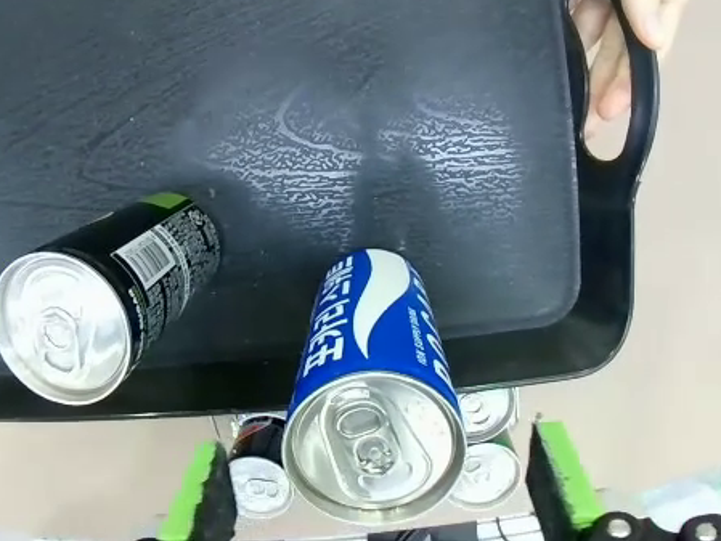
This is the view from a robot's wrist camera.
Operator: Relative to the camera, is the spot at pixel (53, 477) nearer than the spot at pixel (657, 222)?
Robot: No.
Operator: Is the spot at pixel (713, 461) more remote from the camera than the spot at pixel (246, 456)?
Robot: Yes.
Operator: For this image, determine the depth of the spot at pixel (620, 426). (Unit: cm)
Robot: 48.6
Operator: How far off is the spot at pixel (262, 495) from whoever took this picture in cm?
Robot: 37.0
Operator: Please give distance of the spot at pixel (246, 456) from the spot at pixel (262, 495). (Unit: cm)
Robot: 3.0
